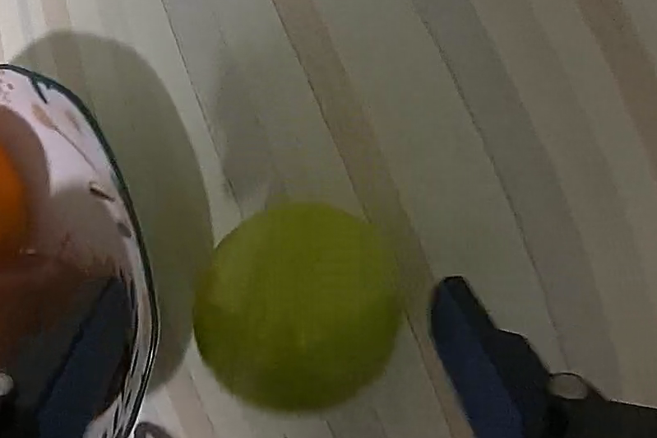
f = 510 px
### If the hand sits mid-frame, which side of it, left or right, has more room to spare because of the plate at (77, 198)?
right

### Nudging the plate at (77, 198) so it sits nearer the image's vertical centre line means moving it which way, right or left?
right

